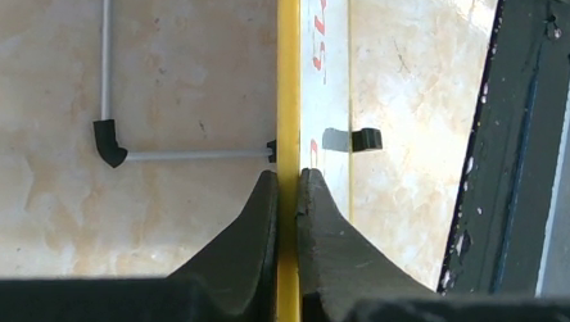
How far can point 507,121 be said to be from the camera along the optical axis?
1.593 feet

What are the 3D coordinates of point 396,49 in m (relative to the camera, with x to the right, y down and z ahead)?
(0.083, -0.084, 0.411)

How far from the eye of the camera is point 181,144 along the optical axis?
12.49 inches

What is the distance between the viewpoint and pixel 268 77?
0.348m

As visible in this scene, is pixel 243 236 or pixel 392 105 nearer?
pixel 243 236

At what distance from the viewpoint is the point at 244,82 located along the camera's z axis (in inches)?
13.32

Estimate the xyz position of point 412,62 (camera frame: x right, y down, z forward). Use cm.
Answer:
(9.8, -7.6, 42.0)

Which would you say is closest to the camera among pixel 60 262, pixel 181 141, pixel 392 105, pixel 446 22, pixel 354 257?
pixel 354 257

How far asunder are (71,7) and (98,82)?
41 mm

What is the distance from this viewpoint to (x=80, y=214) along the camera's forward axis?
0.287 meters

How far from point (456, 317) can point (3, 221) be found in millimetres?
276

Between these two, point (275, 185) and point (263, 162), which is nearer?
point (275, 185)

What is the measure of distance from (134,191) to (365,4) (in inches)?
8.29

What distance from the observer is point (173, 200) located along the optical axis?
0.316 m

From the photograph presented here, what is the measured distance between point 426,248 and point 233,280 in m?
0.376

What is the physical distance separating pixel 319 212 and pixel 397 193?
1.030 feet

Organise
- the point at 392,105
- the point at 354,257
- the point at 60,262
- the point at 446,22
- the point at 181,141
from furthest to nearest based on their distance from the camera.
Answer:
1. the point at 446,22
2. the point at 392,105
3. the point at 181,141
4. the point at 60,262
5. the point at 354,257

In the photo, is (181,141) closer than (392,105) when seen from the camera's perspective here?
Yes

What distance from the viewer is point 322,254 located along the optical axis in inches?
3.51

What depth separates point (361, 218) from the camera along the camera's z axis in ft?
1.296

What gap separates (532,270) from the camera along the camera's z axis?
1.657ft

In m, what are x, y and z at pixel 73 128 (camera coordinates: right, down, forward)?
(-0.108, -0.017, 0.283)

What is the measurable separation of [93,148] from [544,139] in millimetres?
411
